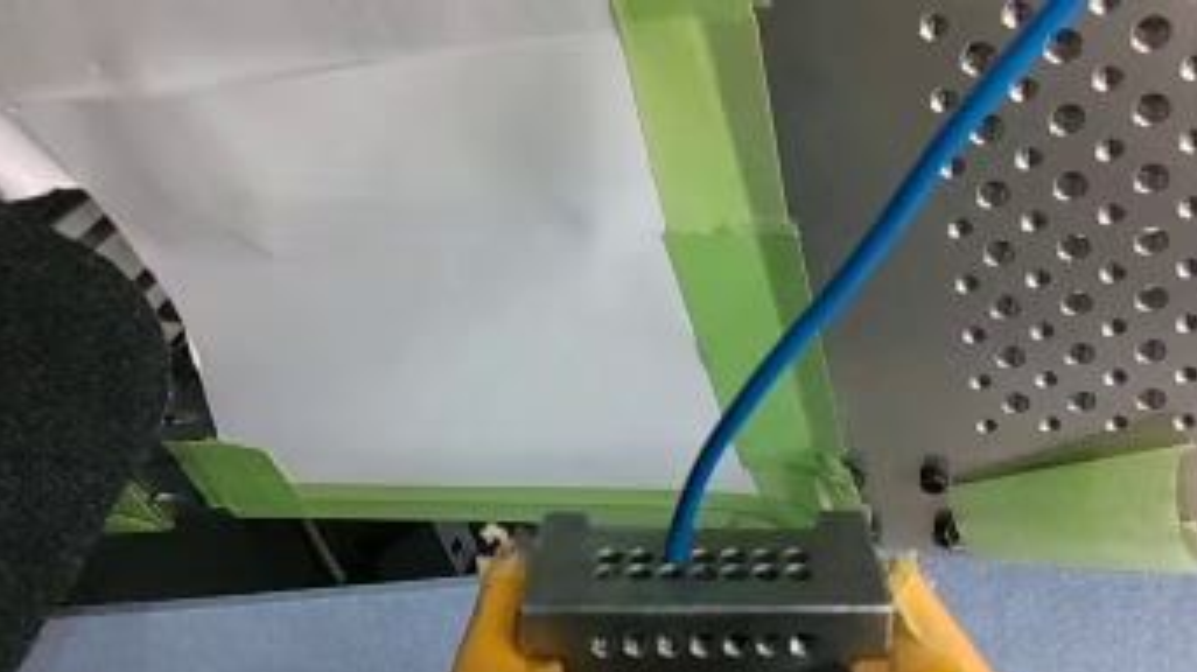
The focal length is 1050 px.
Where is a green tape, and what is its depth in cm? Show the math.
Location: (1083, 516)
Edge pixels: (964, 539), (1176, 510)
Apparent size = sqrt((1176 - 964)**2 + (539 - 510)**2) = 214 px
Actual size ~ 7.2 cm
Distance = focal length * actual size / apparent size = 1050 * 7.2 / 214 = 35.3 cm
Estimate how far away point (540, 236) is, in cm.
35.2
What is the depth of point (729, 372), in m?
0.373
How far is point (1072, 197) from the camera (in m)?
0.290
